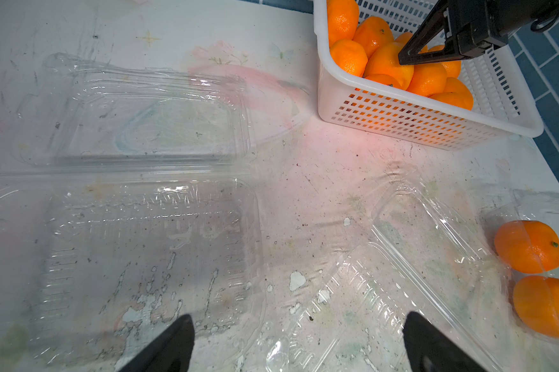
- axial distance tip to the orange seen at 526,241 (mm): 178
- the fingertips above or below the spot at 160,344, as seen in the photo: above
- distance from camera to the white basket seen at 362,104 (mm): 283
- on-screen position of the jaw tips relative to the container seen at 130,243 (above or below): below
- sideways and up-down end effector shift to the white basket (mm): 83 to the right, 58 up
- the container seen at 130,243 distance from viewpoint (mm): 216
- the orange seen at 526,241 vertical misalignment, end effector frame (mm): 103 down
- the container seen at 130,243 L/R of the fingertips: left
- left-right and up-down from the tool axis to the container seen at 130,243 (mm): 169 to the left, 51 down
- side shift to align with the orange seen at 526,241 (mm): 319 to the right
